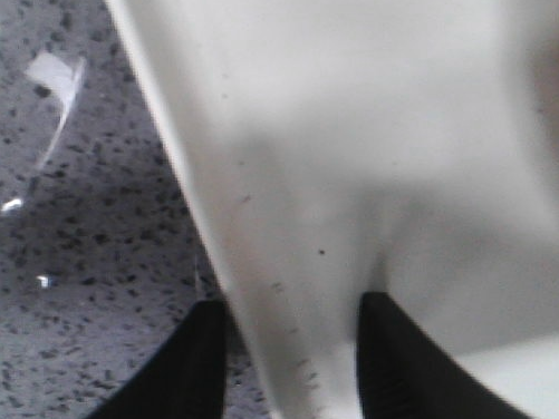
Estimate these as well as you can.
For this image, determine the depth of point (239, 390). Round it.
13 centimetres
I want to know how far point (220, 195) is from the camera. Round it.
12 centimetres
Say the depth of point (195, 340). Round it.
10 centimetres
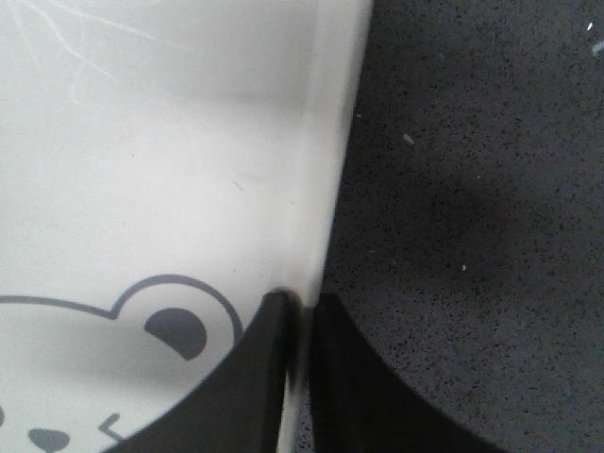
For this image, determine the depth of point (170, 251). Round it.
13 centimetres
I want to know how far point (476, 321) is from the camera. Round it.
25 centimetres
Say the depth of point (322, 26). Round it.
11 centimetres
